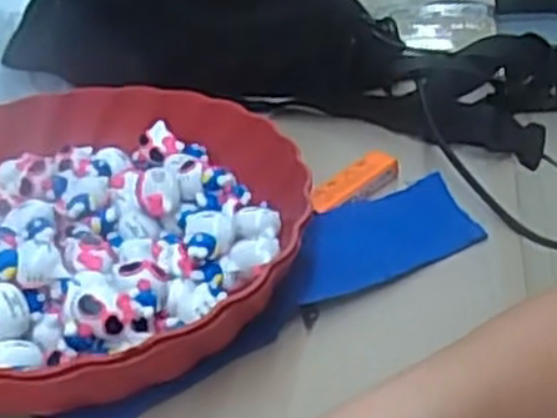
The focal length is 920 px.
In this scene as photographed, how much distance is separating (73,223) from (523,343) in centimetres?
26.6

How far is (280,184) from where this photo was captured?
1.729ft

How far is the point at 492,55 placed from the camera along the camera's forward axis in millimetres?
659

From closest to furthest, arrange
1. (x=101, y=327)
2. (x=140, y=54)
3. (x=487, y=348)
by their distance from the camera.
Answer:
(x=487, y=348) < (x=101, y=327) < (x=140, y=54)

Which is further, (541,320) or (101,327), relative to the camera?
(101,327)

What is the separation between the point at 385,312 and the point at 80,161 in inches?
8.38

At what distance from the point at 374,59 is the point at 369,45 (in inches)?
0.42

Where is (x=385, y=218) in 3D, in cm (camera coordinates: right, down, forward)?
(6.3, 0.6, 53.7)

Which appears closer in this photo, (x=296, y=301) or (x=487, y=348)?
(x=487, y=348)

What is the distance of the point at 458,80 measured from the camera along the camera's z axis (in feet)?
2.067

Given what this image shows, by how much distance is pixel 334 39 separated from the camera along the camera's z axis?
0.652m

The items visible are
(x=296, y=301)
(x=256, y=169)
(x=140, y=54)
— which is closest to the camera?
(x=296, y=301)

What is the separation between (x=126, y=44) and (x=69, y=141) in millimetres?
92

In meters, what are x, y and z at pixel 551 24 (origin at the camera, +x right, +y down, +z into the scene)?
(0.732, -0.495, 2.374)

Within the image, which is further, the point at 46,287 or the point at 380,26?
the point at 380,26

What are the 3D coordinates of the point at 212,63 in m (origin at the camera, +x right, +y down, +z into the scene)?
(-0.047, -0.105, 0.658)

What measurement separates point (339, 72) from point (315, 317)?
24.3 cm

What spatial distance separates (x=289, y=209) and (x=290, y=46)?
0.579 feet

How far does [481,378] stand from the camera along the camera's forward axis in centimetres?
33.7

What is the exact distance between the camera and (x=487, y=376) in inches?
13.34

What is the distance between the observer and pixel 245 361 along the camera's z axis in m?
0.461

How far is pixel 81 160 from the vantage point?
0.576 meters

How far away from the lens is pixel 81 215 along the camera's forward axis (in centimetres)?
51.6
